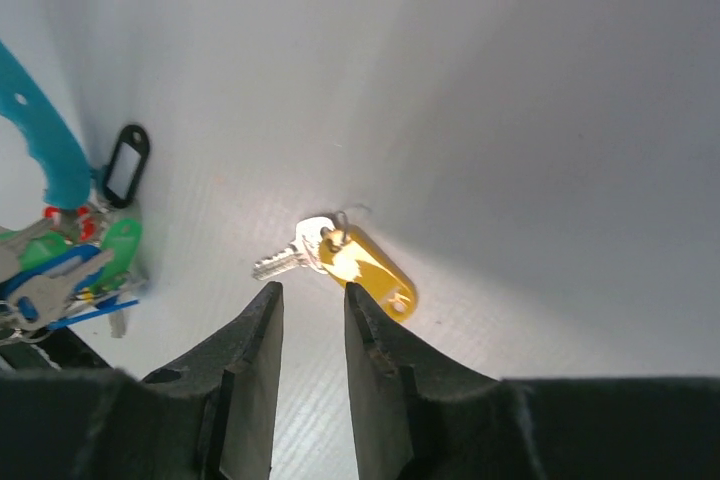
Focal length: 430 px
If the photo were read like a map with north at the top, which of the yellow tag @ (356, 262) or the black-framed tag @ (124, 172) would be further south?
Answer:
The yellow tag
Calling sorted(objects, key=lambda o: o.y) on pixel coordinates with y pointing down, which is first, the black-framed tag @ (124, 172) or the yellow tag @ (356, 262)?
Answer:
The black-framed tag
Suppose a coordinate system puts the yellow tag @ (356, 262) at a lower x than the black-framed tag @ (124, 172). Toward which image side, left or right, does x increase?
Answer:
Left
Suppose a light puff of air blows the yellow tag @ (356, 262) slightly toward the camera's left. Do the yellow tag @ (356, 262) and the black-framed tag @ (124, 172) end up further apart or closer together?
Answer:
Closer together
